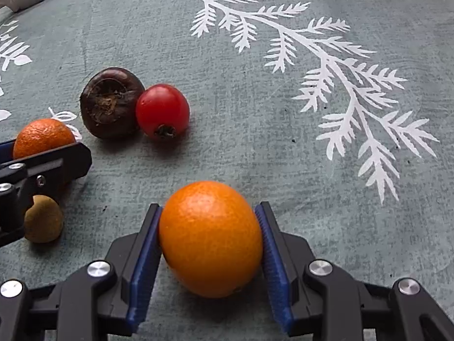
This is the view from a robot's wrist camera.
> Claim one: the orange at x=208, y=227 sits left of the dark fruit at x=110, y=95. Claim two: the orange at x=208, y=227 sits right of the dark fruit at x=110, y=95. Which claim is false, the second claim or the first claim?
the first claim
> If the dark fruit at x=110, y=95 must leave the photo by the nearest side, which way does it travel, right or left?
left
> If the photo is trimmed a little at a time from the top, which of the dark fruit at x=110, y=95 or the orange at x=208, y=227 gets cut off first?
the dark fruit
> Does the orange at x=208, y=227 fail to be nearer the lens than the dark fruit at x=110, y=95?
no
